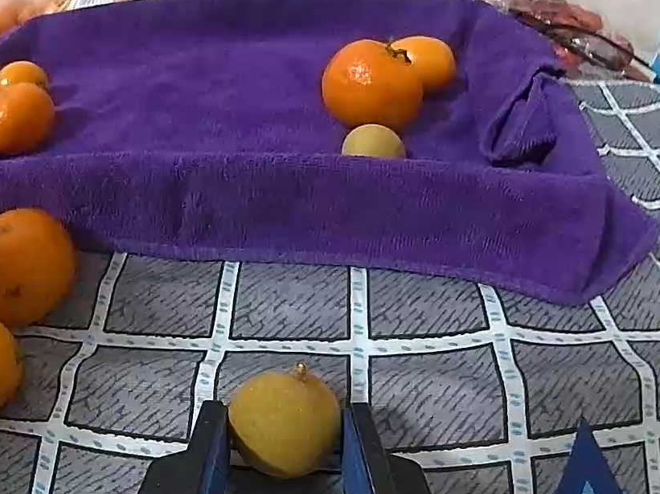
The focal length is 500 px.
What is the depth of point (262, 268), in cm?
16.6
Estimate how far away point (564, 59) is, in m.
0.27
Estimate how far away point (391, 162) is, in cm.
14.3
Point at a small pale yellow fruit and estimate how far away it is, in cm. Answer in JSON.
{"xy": [286, 421], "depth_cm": 10.8}
